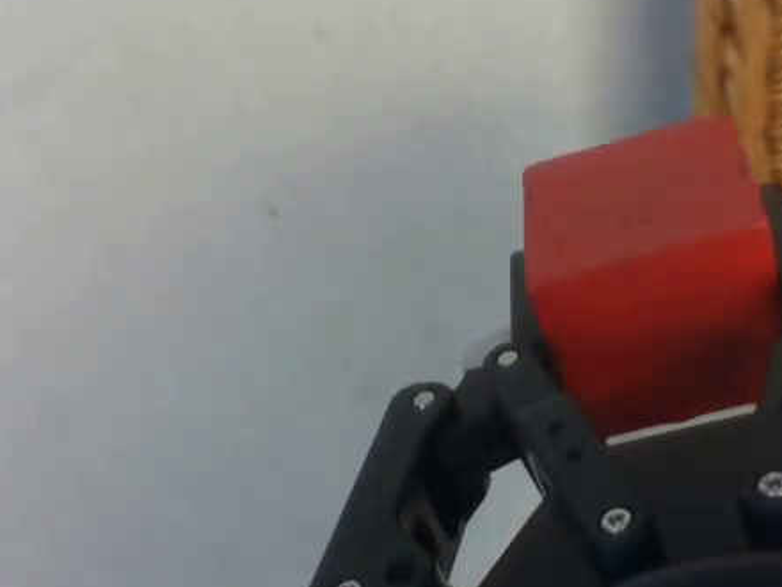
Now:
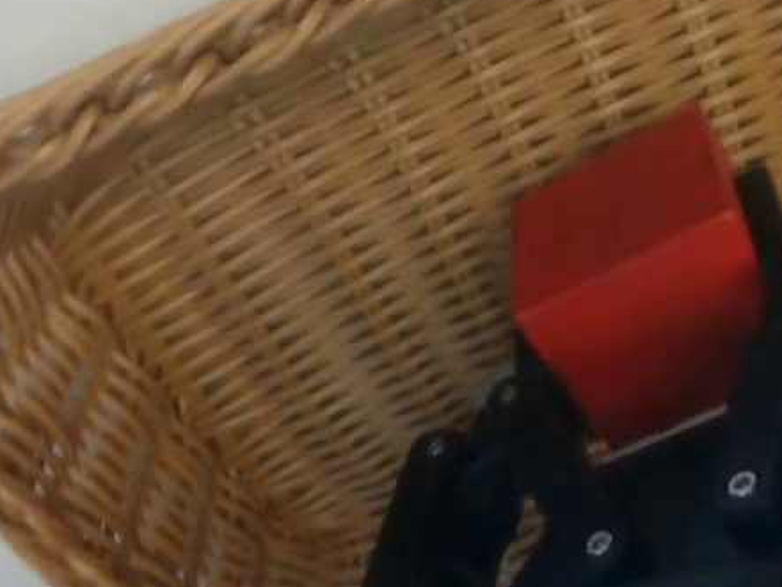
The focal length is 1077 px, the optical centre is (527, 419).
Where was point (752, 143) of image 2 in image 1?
out of view
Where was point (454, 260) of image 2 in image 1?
out of view
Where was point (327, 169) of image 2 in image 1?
out of view
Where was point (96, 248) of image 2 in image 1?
out of view
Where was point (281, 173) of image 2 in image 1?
out of view
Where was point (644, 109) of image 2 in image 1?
out of view
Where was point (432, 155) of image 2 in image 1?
out of view
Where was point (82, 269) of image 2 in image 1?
out of view
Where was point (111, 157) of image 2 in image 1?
out of view
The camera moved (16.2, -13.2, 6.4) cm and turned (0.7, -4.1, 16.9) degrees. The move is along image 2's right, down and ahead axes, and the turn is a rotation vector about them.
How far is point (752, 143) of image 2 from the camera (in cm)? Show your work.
Same point in image 1: out of view, so can't triangulate
Depth by eye ≈ 28.4 cm
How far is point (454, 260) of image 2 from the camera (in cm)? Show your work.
Same point in image 1: out of view, so can't triangulate
Depth by eye ≈ 28.6 cm
